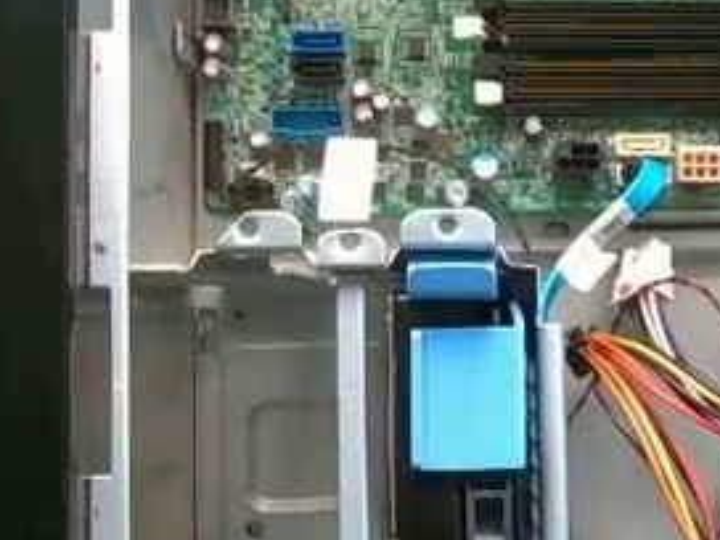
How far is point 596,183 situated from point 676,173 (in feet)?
0.08

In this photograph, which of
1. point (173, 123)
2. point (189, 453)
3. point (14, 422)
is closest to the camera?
point (14, 422)

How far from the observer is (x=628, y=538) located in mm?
343

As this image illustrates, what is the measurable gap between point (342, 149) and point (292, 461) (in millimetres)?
119

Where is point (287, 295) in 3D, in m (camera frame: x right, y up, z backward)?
(-0.023, -0.008, -0.354)

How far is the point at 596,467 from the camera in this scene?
0.34m

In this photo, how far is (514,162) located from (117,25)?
0.17m

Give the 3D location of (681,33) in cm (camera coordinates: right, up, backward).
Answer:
(10.4, 7.7, -32.5)

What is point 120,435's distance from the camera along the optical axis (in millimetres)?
190

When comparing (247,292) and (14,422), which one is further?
(247,292)

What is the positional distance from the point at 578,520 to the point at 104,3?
9.12 inches

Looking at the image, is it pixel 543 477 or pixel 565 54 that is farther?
pixel 565 54

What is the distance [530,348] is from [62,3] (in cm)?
10.4

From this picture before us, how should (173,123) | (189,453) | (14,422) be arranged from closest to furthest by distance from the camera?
(14,422), (173,123), (189,453)

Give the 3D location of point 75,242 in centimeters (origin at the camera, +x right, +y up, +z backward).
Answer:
(-4.8, 0.5, -18.8)

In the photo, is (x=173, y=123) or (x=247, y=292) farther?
(x=247, y=292)

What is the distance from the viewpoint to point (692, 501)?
27.2 centimetres

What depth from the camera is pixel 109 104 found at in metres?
0.19

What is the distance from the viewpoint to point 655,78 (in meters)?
0.33

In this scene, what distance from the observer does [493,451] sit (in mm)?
194

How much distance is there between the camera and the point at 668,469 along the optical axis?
270 mm

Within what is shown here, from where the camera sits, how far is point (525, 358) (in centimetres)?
19.8

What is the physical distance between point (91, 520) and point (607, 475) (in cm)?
20.2
